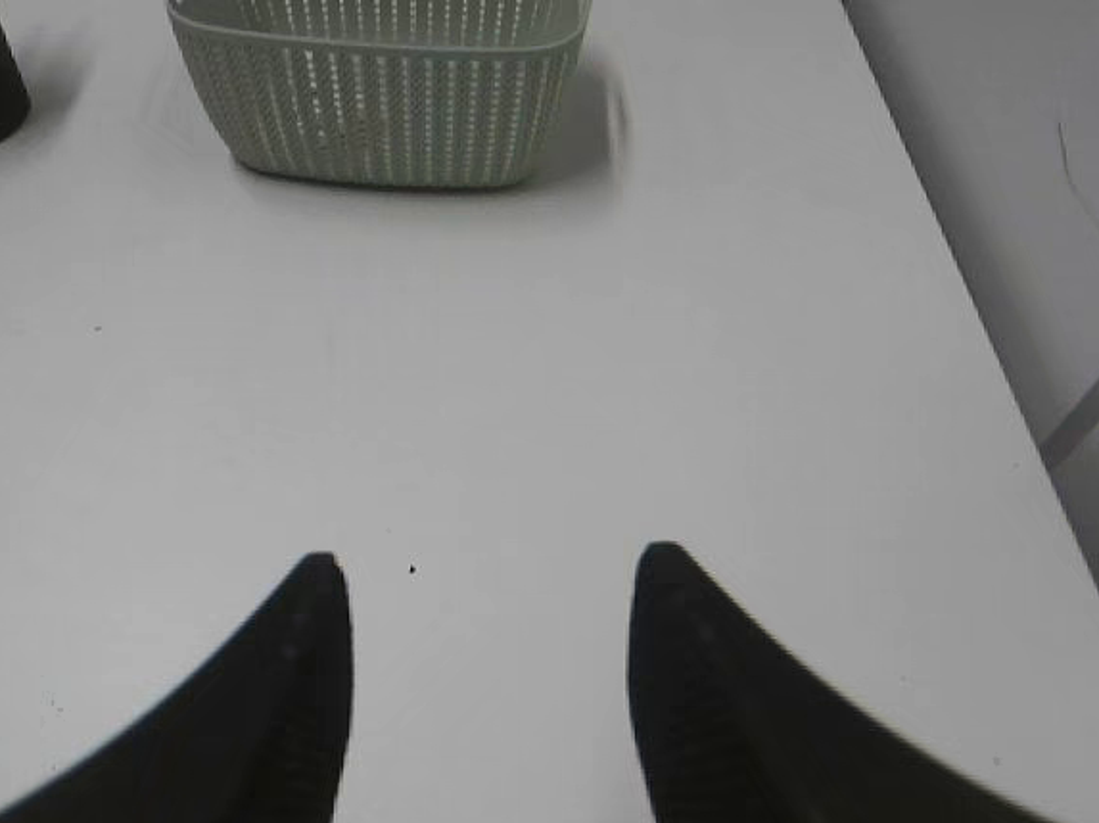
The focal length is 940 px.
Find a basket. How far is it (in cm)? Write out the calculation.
Location: (376, 87)
Edges: (198, 94), (562, 94)
Apparent size = 562 − 198 = 364 px
Real size ≈ 18.1 cm
Depth = focal length × real size / apparent size = 940 × 18.1 / 364 = 46.7 cm
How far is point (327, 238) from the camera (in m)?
0.485
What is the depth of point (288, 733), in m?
0.088
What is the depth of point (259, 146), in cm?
49.1
